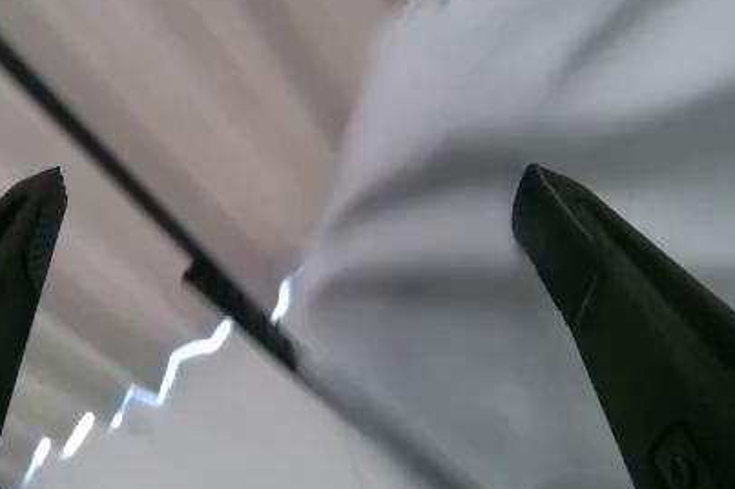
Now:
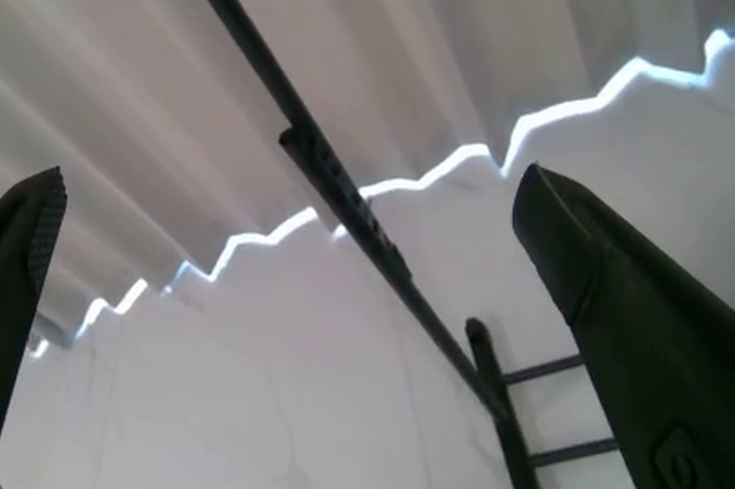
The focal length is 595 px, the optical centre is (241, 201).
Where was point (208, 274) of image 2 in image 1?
[155, 397]
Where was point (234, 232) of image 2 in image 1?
[176, 345]
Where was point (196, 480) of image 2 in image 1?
out of view
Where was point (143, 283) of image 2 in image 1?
[90, 417]
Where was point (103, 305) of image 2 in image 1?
[49, 446]
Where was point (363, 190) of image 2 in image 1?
[294, 293]
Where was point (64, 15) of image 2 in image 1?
out of view
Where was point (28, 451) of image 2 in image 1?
out of view
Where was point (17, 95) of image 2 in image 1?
out of view
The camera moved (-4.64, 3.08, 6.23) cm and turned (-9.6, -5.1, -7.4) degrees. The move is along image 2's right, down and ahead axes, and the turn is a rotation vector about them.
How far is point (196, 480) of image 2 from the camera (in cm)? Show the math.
Same point in image 1: out of view, so can't triangulate
Estimated depth ≈ 126.8 cm
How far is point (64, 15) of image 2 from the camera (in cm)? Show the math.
Same point in image 1: out of view, so can't triangulate
Estimated depth ≈ 116.5 cm
